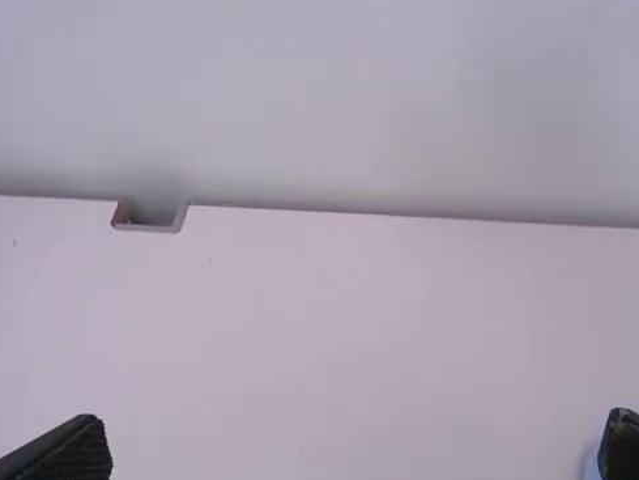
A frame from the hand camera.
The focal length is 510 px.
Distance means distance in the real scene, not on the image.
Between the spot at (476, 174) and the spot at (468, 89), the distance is 88 mm.
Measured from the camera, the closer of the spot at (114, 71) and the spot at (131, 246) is the spot at (114, 71).
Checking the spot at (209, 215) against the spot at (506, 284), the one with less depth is the spot at (506, 284).
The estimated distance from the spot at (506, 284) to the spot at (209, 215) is 264 mm.
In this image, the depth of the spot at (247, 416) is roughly 360 mm.
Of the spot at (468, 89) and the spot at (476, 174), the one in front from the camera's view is the spot at (468, 89).
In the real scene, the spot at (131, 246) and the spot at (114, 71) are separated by 145 mm, point to point.
